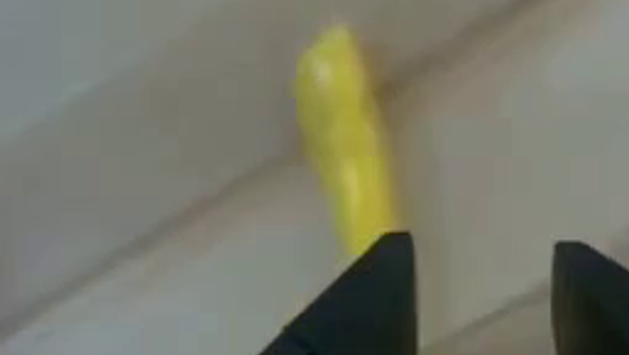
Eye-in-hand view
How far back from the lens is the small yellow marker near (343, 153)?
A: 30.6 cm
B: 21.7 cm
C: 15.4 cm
C
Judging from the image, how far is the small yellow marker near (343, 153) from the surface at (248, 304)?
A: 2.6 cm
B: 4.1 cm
B
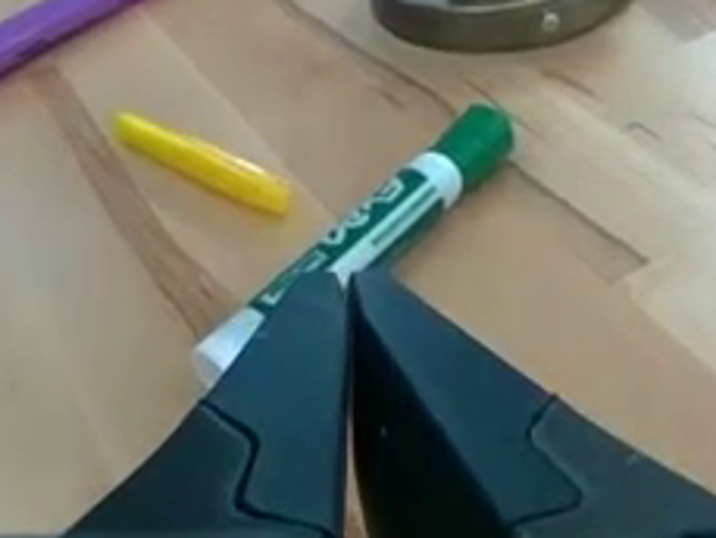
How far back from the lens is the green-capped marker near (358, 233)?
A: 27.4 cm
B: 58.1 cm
A
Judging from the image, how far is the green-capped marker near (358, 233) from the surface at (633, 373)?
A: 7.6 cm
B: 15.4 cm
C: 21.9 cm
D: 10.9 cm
A
